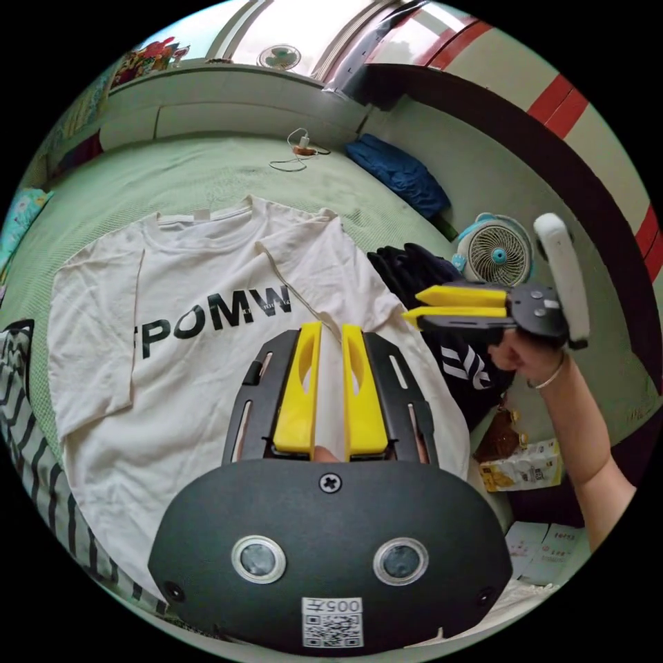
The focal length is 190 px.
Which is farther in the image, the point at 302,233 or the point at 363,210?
the point at 363,210

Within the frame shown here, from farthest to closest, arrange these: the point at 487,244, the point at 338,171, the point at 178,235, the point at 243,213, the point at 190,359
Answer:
1. the point at 338,171
2. the point at 487,244
3. the point at 243,213
4. the point at 178,235
5. the point at 190,359

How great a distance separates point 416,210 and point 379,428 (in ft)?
3.560

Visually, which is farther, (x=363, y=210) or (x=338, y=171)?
(x=338, y=171)

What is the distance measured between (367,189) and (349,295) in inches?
26.57

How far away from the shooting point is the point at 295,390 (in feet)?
0.267

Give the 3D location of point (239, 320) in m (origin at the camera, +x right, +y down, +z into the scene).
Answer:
(-0.113, -0.021, 0.216)

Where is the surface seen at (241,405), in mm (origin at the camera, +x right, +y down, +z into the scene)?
(-39, 28, 73)

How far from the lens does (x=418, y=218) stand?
738mm

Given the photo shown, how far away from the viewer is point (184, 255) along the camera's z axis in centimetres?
21.3

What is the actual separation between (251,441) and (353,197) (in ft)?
2.335

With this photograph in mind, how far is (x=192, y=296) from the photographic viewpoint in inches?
7.92

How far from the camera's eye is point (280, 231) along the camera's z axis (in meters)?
0.293

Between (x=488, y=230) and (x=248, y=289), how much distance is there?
2.412ft

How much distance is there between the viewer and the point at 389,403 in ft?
0.251

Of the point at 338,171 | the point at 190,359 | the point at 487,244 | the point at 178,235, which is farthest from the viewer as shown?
the point at 338,171

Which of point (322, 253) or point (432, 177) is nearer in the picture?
point (322, 253)

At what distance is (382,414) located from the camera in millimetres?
74

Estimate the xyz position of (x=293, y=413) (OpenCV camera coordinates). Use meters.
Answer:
(-0.016, 0.030, 0.072)

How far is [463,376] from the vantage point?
0.246 m

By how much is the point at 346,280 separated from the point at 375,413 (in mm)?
244

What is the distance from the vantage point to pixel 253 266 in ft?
0.830

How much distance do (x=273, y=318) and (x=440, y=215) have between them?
109.9 cm
